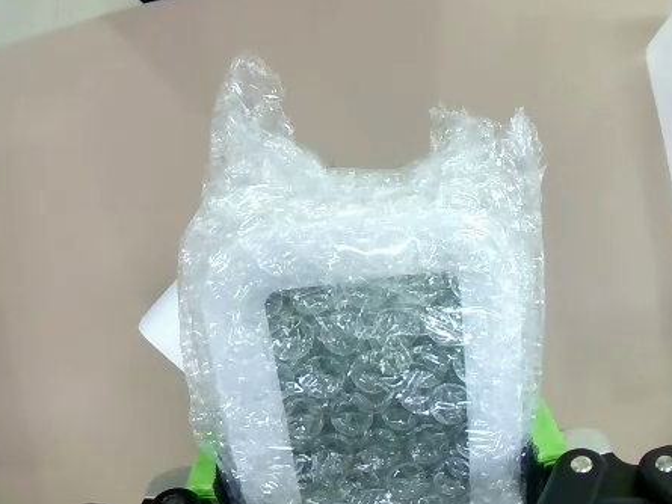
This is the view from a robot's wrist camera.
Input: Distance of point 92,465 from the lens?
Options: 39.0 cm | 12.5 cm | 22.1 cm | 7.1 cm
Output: 39.0 cm
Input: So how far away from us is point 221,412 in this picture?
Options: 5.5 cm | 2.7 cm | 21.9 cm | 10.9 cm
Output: 10.9 cm
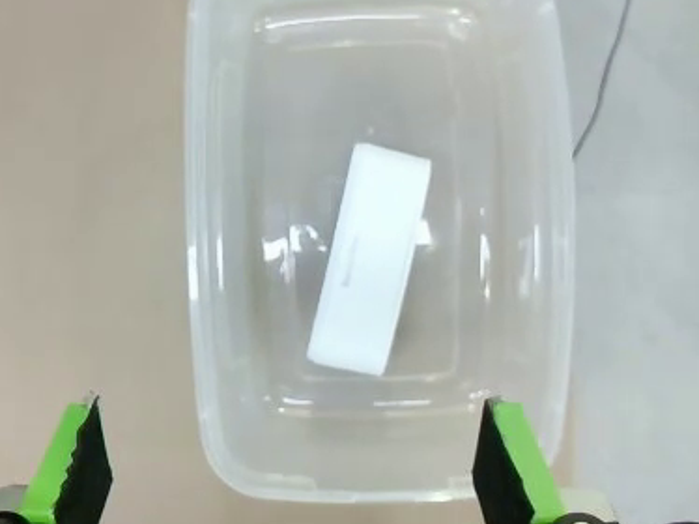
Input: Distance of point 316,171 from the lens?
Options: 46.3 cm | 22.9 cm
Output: 46.3 cm
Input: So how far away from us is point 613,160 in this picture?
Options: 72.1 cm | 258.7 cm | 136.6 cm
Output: 136.6 cm
